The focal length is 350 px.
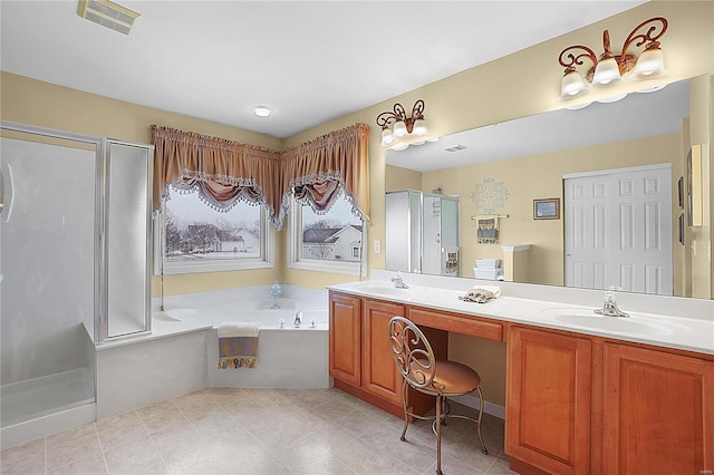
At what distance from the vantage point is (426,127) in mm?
2832

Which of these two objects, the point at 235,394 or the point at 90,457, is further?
the point at 235,394

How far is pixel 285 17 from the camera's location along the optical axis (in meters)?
1.98

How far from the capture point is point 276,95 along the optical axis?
9.99 ft

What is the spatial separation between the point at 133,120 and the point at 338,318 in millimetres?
2623

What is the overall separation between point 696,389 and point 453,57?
87.0 inches

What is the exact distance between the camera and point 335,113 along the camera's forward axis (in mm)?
3430

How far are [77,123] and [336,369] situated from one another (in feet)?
9.81

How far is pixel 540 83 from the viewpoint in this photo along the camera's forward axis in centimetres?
222

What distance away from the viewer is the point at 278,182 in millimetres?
4219

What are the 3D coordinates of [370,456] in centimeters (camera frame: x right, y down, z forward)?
(8, 126, 200)

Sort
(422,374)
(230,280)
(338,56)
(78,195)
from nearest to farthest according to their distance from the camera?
(422,374)
(338,56)
(78,195)
(230,280)

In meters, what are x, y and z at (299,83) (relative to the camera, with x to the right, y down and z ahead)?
(-0.46, -1.24, 2.80)

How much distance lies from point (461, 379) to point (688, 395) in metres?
0.96

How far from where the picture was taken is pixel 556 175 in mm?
2172

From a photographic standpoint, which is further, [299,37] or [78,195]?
[78,195]

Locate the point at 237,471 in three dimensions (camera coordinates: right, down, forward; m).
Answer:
(-0.65, 1.26, 1.87)

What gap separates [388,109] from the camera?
309cm

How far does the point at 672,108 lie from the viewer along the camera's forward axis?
5.91 feet

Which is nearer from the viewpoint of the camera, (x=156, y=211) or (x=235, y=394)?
(x=235, y=394)

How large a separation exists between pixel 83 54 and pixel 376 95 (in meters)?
2.13

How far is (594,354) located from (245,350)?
7.94 ft

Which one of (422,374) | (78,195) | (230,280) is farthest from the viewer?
(230,280)
